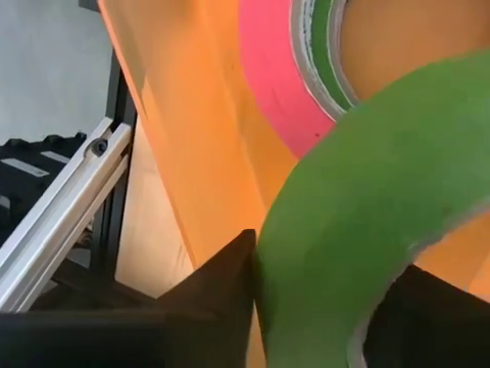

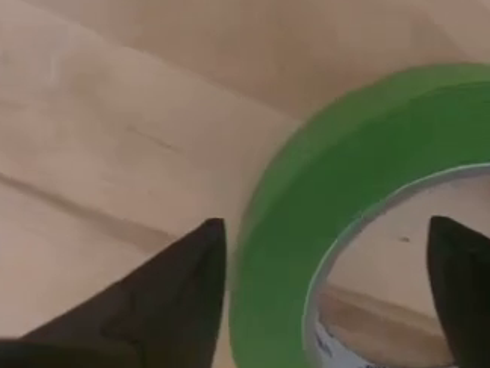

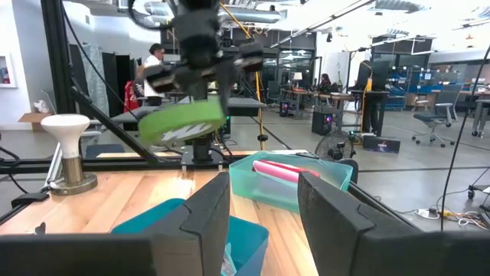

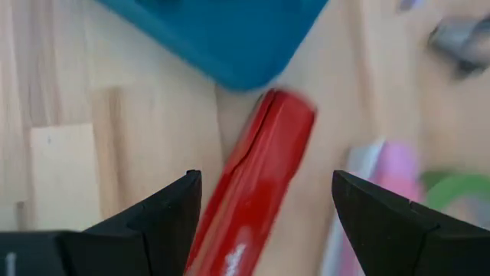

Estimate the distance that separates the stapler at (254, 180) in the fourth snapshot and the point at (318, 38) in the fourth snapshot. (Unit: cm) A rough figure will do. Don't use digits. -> fourteen centimetres
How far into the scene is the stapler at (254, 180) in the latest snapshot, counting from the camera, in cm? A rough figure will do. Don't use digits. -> fifteen centimetres
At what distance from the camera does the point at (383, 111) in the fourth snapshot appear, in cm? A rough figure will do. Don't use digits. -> twenty-two centimetres
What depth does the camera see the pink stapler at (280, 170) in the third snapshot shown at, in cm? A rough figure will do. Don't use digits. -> fifty-five centimetres
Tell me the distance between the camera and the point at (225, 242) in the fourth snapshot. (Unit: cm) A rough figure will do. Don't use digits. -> fourteen centimetres
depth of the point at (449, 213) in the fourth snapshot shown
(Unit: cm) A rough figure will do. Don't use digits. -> twenty-three centimetres
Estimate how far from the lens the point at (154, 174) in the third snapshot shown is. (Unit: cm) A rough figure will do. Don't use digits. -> seventy centimetres
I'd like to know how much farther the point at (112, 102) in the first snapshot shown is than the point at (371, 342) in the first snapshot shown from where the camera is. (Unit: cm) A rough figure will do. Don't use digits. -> twelve centimetres
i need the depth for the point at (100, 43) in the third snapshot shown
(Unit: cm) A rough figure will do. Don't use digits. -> four hundred ninety-six centimetres
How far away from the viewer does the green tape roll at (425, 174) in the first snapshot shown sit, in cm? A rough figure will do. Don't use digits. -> six centimetres
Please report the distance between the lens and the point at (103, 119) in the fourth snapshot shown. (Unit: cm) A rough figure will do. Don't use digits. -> eighteen centimetres
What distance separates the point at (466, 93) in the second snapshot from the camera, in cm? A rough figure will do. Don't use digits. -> ten centimetres
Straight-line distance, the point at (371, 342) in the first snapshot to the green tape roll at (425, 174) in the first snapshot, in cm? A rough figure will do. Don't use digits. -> five centimetres
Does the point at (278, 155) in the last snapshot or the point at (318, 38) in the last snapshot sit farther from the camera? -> the point at (318, 38) in the last snapshot
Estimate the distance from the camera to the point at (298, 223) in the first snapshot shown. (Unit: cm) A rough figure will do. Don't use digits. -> seven centimetres
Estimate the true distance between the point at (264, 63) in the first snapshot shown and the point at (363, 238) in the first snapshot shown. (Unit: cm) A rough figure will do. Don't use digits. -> seven centimetres
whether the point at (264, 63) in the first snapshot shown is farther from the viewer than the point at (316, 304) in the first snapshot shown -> yes
